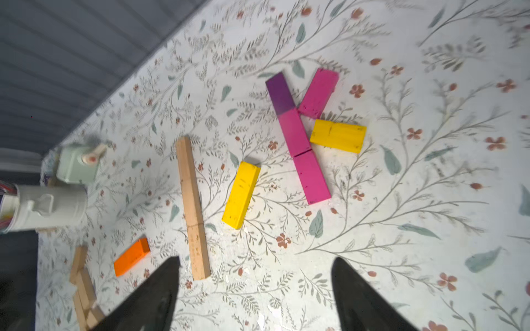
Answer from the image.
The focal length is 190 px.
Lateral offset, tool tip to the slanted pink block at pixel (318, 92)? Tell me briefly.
Looks like 3.2 inches right.

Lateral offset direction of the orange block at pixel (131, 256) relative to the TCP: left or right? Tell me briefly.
Left, that's it.

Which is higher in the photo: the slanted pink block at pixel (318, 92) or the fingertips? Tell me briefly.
In the photo, the slanted pink block at pixel (318, 92) appears higher than the fingertips.

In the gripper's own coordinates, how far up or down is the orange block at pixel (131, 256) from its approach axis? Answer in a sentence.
The TCP, moving up or down in gripper coordinates to center on the orange block at pixel (131, 256), needs to go 8.8 inches down.

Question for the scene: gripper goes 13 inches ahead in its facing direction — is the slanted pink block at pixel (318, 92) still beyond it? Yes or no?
no

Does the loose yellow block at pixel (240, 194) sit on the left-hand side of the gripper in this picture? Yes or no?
yes

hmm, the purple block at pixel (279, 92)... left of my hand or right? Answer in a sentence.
It's right for the purple block at pixel (279, 92).

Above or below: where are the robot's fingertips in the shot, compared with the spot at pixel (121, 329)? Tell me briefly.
In the shot, the robot's fingertips are above the spot at pixel (121, 329).

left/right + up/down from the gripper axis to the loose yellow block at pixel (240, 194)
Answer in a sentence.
The gripper should go 1.0 inches left and 3.0 inches down.

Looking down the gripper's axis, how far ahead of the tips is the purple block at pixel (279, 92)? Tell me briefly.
Close to 8.8 inches.

